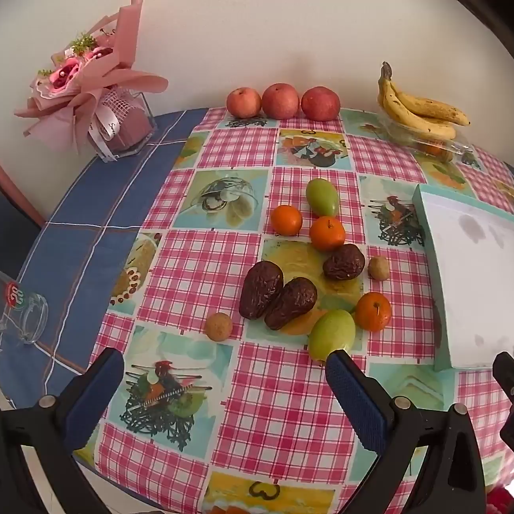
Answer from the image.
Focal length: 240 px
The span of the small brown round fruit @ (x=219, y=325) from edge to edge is 0.025 m.
